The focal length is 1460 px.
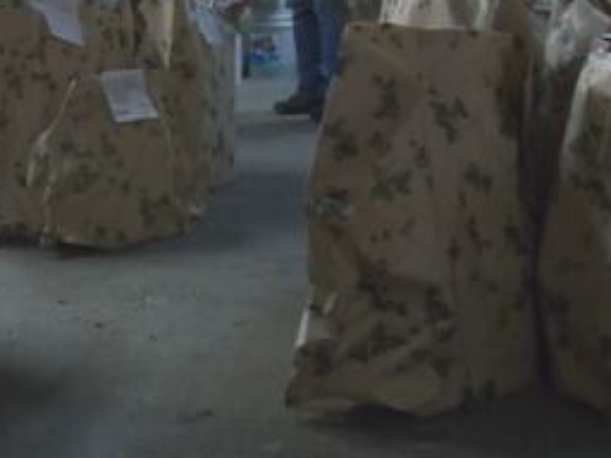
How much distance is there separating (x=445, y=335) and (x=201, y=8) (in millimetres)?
1904

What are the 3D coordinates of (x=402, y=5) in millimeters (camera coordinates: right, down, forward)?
(155, -363, 2415)

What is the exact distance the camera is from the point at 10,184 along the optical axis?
2.97 metres

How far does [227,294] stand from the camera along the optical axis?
105 inches

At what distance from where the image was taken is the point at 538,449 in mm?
1936

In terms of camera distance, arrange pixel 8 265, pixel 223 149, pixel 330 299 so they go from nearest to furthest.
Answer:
pixel 330 299 → pixel 8 265 → pixel 223 149

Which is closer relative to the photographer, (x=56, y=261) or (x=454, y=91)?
(x=454, y=91)

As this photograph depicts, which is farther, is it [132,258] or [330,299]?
[132,258]

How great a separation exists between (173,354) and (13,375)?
27 centimetres

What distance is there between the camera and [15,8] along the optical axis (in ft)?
9.33

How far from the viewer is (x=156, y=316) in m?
2.51

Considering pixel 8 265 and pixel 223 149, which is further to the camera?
pixel 223 149

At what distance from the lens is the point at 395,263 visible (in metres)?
1.94

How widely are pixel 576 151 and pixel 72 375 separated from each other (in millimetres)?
783

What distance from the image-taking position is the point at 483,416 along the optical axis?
2027 millimetres

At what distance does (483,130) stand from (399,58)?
155mm

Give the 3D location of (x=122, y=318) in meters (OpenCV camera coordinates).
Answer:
(-0.31, 0.15, 2.49)

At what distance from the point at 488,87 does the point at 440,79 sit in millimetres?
78

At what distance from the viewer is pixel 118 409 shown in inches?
80.1

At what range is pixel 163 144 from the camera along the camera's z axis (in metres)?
3.04

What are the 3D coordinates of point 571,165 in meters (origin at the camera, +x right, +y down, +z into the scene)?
(0.35, -0.09, 2.02)

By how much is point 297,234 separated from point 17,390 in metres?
1.16

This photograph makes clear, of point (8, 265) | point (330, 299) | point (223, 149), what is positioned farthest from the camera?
point (223, 149)
